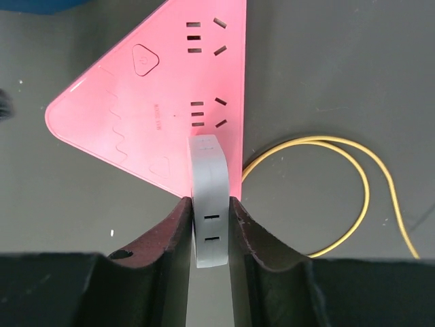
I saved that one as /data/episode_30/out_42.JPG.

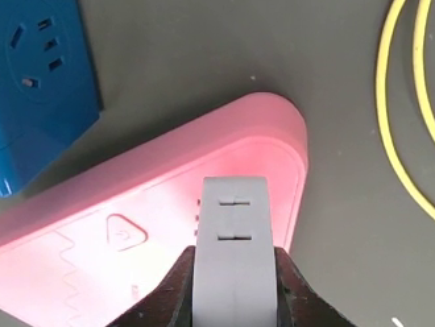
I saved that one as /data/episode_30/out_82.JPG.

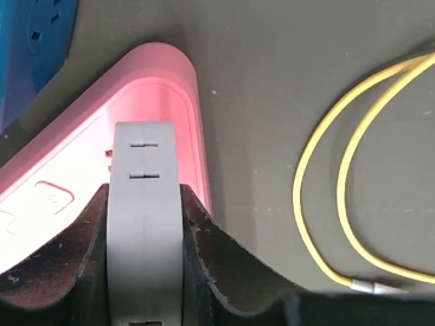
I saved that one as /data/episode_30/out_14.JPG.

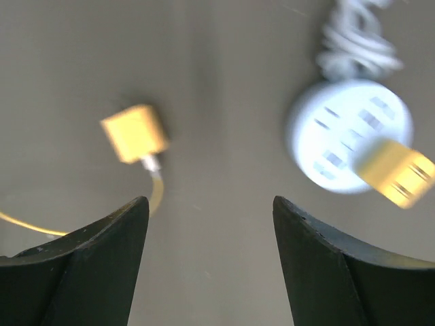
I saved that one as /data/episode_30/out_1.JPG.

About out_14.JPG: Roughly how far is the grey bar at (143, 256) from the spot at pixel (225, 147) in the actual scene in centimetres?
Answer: roughly 10.3 cm
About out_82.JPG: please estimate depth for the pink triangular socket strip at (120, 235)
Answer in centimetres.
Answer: roughly 17.1 cm
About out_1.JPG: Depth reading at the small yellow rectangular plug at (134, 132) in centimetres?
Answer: roughly 23.6 cm
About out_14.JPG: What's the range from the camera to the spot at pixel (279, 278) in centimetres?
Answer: roughly 8.0 cm
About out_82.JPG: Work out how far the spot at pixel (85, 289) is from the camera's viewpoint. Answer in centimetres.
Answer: roughly 18.5 cm
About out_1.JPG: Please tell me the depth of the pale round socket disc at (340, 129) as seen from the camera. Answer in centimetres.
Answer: roughly 23.1 cm
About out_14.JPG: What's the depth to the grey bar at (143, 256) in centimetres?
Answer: roughly 9.4 cm
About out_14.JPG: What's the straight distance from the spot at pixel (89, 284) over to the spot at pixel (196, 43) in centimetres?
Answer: roughly 11.4 cm
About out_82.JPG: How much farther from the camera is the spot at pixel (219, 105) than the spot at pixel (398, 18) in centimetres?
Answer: roughly 3.3 cm
